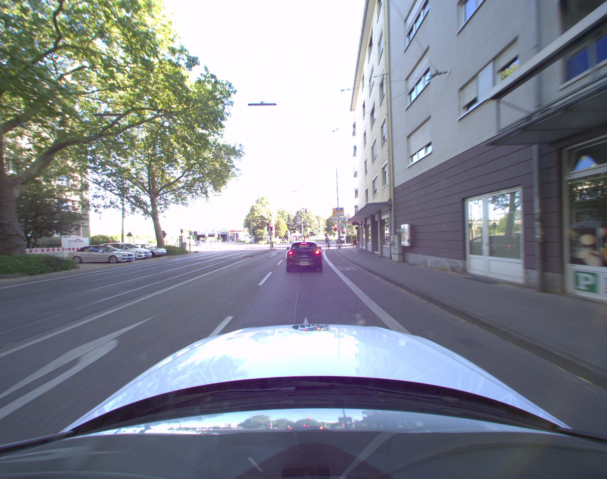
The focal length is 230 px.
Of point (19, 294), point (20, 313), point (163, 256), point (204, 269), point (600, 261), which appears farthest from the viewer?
point (163, 256)

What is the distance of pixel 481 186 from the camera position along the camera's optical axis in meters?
6.63

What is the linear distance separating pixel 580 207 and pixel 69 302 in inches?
752

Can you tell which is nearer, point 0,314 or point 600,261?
point 600,261

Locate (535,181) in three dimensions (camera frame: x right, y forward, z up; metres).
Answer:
(5.01, 4.98, 1.22)

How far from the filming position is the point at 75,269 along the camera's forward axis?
47.0 ft

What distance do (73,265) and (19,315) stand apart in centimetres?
1258

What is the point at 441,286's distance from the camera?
611 centimetres

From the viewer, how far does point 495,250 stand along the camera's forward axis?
21.1ft

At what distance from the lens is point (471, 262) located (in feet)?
23.8

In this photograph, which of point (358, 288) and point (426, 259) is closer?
point (358, 288)

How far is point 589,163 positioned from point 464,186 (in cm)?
257

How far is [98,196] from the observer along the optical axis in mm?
23714

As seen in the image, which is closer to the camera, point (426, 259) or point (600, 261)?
point (600, 261)

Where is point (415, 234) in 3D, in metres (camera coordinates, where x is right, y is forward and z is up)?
(4.93, 10.44, 0.19)

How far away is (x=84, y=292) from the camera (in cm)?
712

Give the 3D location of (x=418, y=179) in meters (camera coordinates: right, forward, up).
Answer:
(4.88, 10.04, 2.54)

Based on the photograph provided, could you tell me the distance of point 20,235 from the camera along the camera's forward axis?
41.6 ft

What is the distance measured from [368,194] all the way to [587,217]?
1266cm

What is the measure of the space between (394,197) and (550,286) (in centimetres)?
836

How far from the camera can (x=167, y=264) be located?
1512 centimetres

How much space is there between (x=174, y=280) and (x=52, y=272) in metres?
10.3

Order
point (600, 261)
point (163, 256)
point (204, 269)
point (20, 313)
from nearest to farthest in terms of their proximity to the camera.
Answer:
1. point (600, 261)
2. point (20, 313)
3. point (204, 269)
4. point (163, 256)
